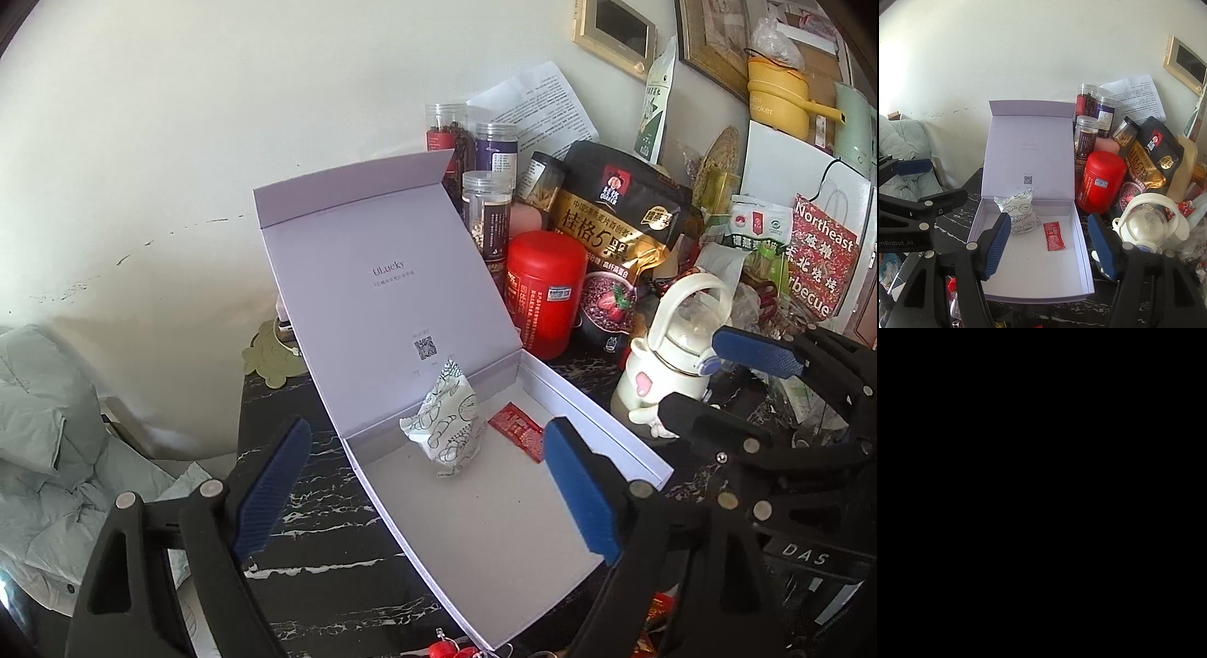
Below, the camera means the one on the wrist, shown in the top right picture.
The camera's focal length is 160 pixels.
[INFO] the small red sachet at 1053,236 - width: 3.5 cm
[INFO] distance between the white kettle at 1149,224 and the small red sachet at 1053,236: 21.2 cm
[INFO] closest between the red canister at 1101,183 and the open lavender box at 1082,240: the open lavender box
